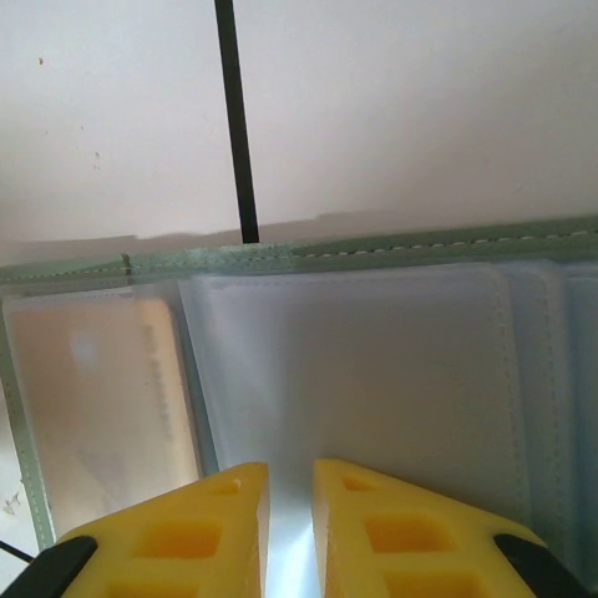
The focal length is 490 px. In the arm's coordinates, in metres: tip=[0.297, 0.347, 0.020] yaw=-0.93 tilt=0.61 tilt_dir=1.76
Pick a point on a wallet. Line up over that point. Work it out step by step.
Wallet: pixel (495, 366)
Where the gripper would land: (293, 485)
Gap right in the image ≈ 0.034 m
Gap up in the image ≈ 0.030 m
Image right, in the arm's axes = (cos(yaw), sin(yaw)) = (cos(-0.93), sin(-0.93)) = (0.598, -0.802)
Image up, in the arm's axes = (-sin(yaw), cos(yaw)) = (0.802, 0.598)
Move = gap right · image right + gap up · image up = 0.034 · (0.598, -0.802) + 0.030 · (0.802, 0.598) = (0.044, -0.009) m
Goal = tip + move = (0.297, 0.347) + (0.044, -0.009) = (0.341, 0.338) m
Distance to move = √(0.044² + (-0.009)²) = 0.045 m
Lined up before moving (within 0.02 m)? 0.045 ≥ 0.02, so no
